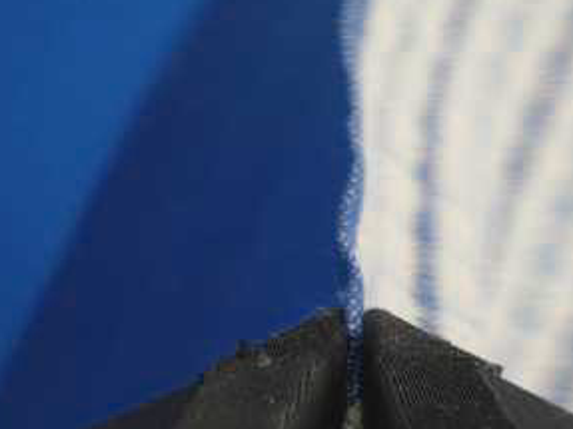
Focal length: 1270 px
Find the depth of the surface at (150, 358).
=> About 0.247 meters.
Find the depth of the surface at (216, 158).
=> About 0.267 meters.
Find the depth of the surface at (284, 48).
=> About 0.279 meters.
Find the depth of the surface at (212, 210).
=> About 0.261 meters.
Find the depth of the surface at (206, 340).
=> About 0.248 meters.
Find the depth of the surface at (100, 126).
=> About 0.271 meters.
